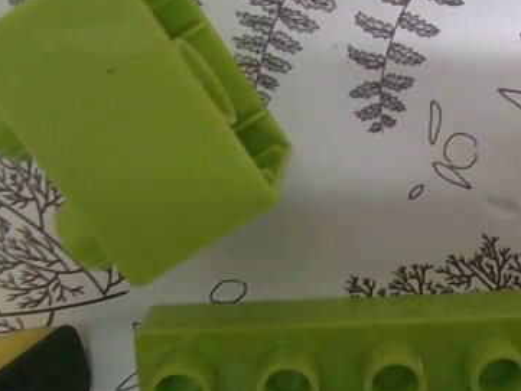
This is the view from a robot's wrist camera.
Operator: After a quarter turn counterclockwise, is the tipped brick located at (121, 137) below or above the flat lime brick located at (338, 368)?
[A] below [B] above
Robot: A
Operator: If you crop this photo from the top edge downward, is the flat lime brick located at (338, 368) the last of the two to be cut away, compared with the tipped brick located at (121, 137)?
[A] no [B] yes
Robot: B
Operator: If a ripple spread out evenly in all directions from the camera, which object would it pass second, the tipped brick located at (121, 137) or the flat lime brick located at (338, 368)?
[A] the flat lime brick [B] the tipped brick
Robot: A
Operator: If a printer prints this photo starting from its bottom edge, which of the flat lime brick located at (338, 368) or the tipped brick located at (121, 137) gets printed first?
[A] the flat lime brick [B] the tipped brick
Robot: A
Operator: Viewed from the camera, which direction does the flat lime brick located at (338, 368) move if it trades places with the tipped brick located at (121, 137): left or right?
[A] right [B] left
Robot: B
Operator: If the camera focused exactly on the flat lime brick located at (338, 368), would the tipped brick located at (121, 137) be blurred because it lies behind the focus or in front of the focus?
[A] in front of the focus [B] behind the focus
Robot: A
